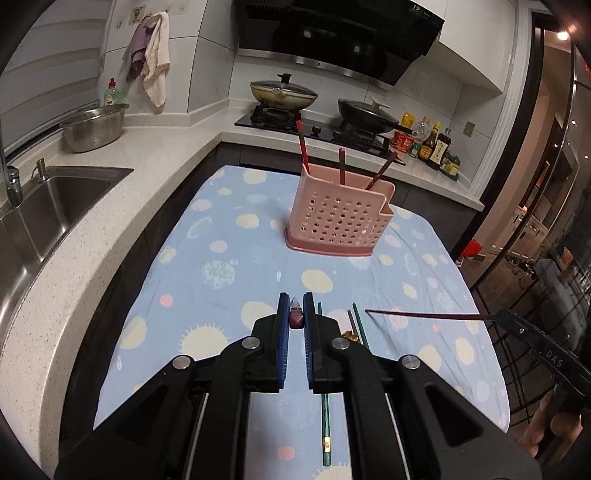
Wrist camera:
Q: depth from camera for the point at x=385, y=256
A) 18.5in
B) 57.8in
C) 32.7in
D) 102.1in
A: A) 18.5in
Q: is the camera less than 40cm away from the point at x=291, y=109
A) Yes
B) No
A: B) No
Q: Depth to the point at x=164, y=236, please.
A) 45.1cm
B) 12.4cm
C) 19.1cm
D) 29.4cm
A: A) 45.1cm
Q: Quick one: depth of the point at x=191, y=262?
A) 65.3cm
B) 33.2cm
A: B) 33.2cm
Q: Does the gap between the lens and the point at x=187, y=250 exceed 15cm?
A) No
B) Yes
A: B) Yes
